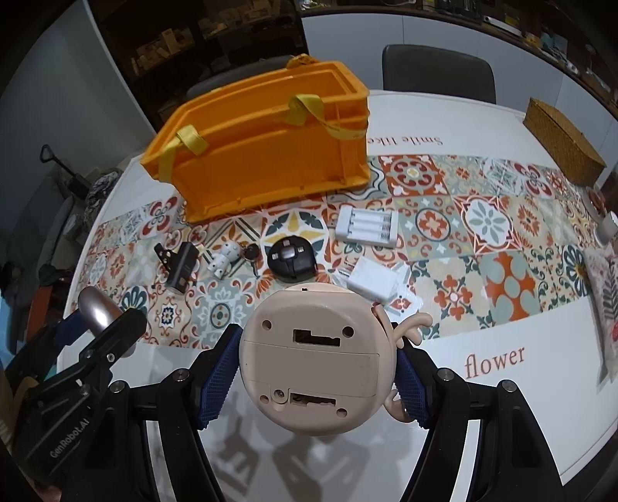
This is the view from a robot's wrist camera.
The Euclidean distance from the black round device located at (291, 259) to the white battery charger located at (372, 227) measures 10.7 cm.
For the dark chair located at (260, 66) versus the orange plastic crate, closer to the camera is the orange plastic crate.
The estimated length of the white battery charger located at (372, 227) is 7.3 cm.
